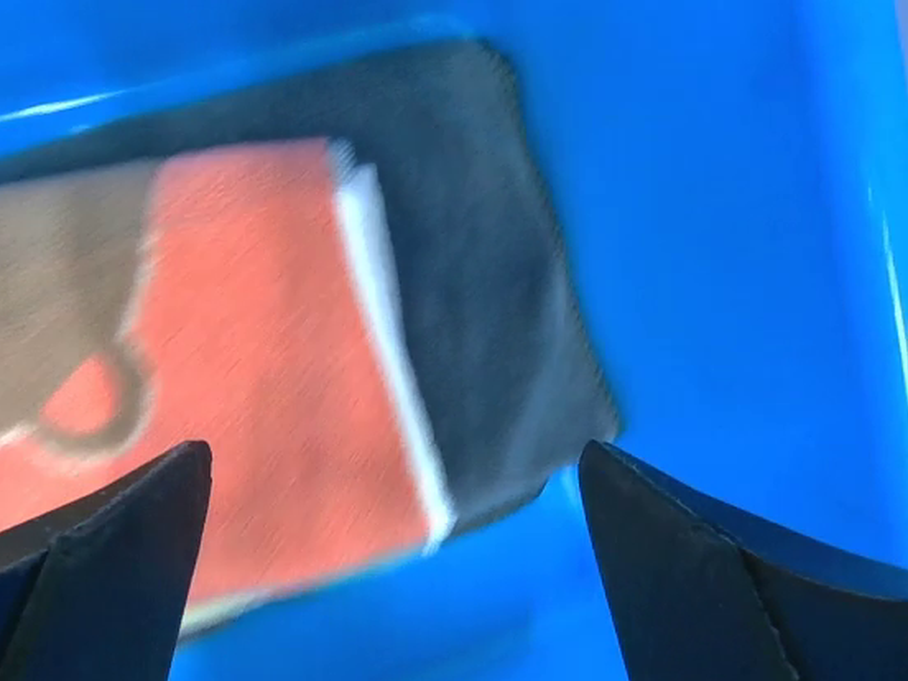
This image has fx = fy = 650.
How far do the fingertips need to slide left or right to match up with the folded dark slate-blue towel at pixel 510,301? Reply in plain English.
The left/right gap between the gripper fingers and the folded dark slate-blue towel at pixel 510,301 measures 4.1 cm to the right.
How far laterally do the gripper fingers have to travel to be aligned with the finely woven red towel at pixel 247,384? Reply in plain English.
I need to move sideways to line up with the finely woven red towel at pixel 247,384, and the move is 4.2 cm to the left.
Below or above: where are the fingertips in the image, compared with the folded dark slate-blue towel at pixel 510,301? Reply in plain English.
The fingertips appear below the folded dark slate-blue towel at pixel 510,301 in the image.
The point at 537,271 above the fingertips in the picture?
Yes.
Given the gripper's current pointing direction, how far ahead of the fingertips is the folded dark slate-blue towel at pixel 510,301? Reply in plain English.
The folded dark slate-blue towel at pixel 510,301 lies ahead of the gripper tips, along the gripper axis, by 8.6 cm.
